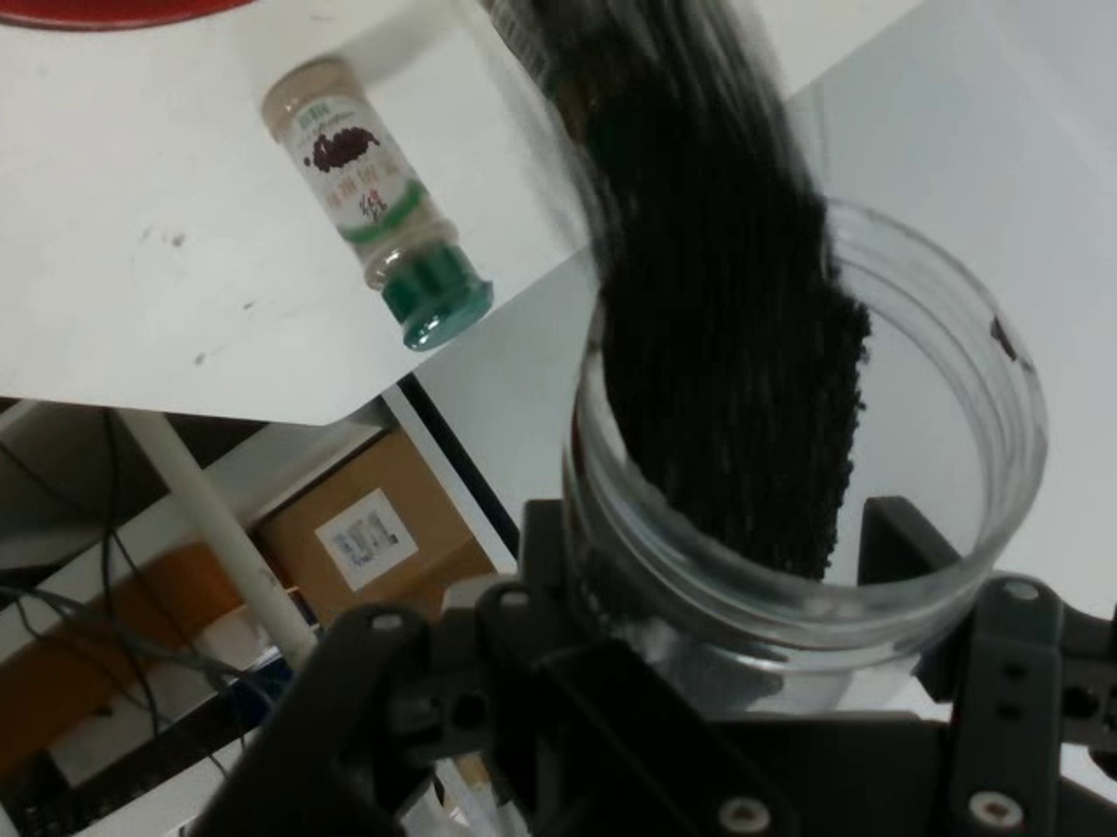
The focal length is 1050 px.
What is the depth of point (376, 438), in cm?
135.3
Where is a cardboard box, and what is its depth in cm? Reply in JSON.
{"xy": [376, 534], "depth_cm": 134.2}
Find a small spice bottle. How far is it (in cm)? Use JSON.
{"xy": [372, 196], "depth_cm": 36.5}
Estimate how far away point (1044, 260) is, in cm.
84.9
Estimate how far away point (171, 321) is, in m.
0.488
